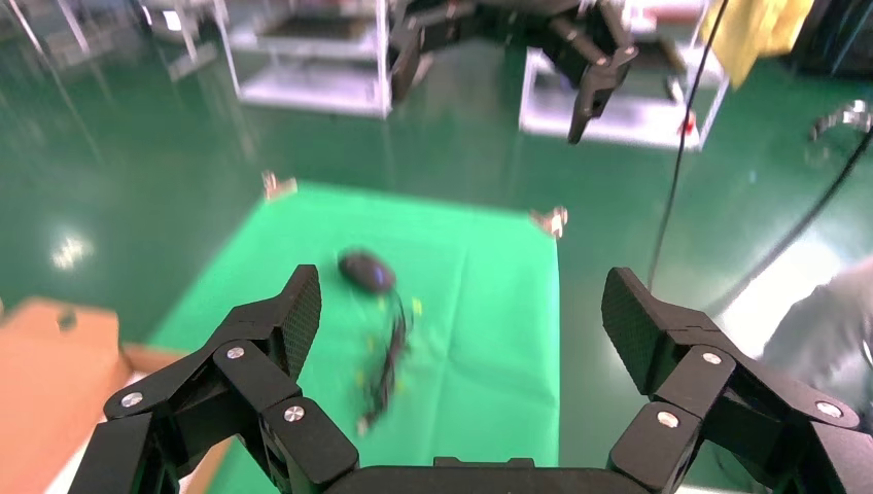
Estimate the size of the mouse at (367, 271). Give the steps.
Physical size ≈ 9.2 cm
Edges: (343, 255), (392, 288)
Size in the image = √((392 - 343)² + (288 - 255)²) = 59 px
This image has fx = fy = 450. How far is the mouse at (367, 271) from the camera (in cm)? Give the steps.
Distance = focal length × physical size / size in the image = 450 × 9.2 / 59 = 70.2 cm
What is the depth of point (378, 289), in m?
0.665
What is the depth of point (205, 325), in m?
0.630
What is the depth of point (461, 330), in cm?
63.6
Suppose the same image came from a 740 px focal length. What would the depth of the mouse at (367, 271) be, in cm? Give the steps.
Distance = focal length × physical size / size in the image = 740 × 9.2 / 59 = 115.4 cm
